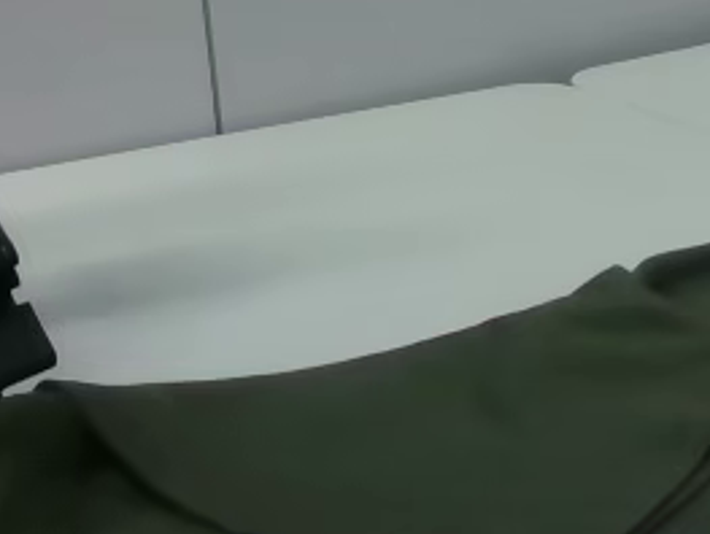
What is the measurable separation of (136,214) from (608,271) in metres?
0.25

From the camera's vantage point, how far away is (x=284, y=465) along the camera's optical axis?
49.9cm

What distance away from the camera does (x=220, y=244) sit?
0.72m

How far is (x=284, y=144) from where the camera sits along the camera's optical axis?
866 millimetres

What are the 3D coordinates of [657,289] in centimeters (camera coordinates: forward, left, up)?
(61.1, -11.3, -0.9)

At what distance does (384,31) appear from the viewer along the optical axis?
92.6cm

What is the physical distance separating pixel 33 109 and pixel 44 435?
387 millimetres

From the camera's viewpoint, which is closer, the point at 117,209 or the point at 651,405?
the point at 651,405

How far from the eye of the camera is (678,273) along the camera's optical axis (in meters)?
0.63

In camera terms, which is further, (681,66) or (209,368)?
(681,66)

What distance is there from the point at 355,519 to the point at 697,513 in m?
0.10

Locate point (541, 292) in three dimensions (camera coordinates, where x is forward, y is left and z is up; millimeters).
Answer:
(633, -72, -10)

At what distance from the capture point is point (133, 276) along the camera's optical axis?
27.14 inches

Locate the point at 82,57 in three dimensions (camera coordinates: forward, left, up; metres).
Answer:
(0.861, 0.144, 0.110)

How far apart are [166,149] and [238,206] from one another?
0.13 metres

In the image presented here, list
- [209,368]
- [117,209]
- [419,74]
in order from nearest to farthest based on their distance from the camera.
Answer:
[209,368], [117,209], [419,74]

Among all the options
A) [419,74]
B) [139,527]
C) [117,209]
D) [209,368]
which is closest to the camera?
[139,527]

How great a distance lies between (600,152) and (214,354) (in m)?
0.28

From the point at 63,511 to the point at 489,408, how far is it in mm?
137

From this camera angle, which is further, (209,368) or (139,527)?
(209,368)

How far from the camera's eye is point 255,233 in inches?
28.80

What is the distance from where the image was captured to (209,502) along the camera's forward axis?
48.0 cm

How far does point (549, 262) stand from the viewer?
662 mm
